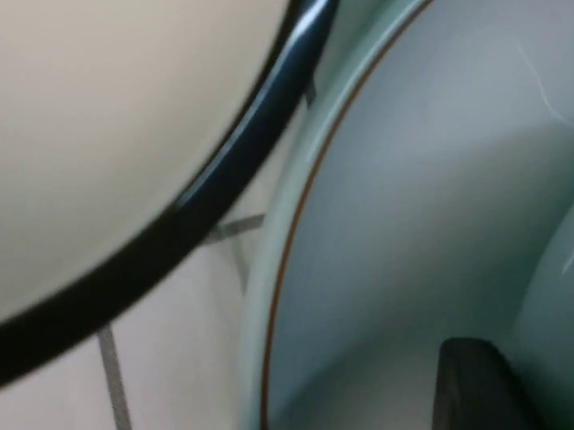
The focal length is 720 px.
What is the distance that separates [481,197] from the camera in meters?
0.125

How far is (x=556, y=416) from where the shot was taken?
10.3 centimetres

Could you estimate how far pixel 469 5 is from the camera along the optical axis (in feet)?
0.378

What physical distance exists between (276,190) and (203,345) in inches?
1.10

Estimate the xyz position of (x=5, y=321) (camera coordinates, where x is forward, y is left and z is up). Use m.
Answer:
(0.052, 0.021, -0.008)

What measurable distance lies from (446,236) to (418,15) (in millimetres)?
37

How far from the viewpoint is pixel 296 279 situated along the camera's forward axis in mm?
108

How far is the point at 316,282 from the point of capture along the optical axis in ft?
0.359

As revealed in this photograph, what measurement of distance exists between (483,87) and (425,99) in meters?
0.012

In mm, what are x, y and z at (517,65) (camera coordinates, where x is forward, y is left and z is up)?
(123, -39, 25)

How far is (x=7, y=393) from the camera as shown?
101 millimetres

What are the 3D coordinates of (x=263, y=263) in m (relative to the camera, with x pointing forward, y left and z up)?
(0.106, 0.003, -0.007)

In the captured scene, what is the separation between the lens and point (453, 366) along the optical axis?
0.110 metres

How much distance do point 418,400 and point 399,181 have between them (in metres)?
0.038

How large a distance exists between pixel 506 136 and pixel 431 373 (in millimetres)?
43

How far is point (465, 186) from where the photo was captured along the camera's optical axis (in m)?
0.122

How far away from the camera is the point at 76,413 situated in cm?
10.6

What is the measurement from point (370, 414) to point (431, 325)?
0.060 ft
